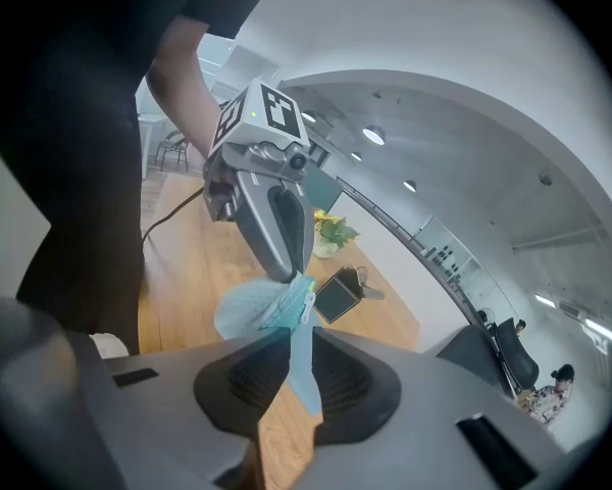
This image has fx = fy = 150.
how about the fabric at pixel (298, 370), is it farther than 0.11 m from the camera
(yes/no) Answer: yes
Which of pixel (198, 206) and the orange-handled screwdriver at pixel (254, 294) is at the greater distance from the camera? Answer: I can't spot any orange-handled screwdriver.
